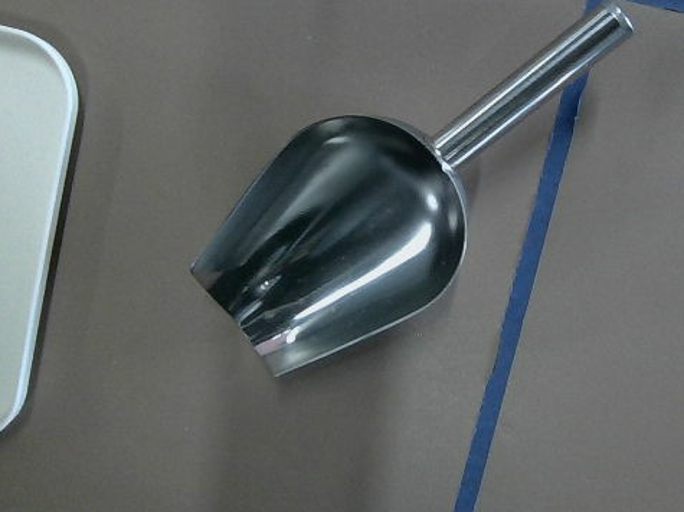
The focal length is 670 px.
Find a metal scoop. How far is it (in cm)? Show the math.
Position in the image: (342, 242)
Edges: (238, 322), (618, 8)
Apparent span = sqrt((618 - 238)^2 + (322 - 8)^2) = 493 px
True span ≈ 23.1 cm
Depth = focal length * true span / apparent span = 670 * 23.1 / 493 = 31.4 cm
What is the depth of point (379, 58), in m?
0.328
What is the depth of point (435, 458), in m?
0.347
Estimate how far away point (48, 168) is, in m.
0.344
